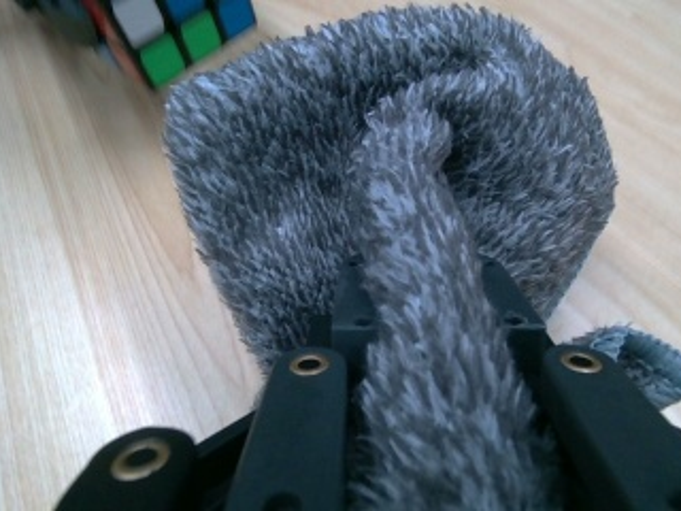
- the spot at pixel column 37, row 482 farther than the spot at pixel column 279, row 309 by: 4.6 centimeters.
- the cube near column 175, row 33 camera range: 22.6 centimeters.
- the spot at pixel column 188, row 401 depth value: 15.4 centimeters.
- nearer the camera, the spot at pixel column 607, row 111 or the spot at pixel column 375, row 399: The spot at pixel column 375, row 399.
- the spot at pixel column 279, row 382 compared to the spot at pixel column 486, row 216, nearer: The spot at pixel column 279, row 382.
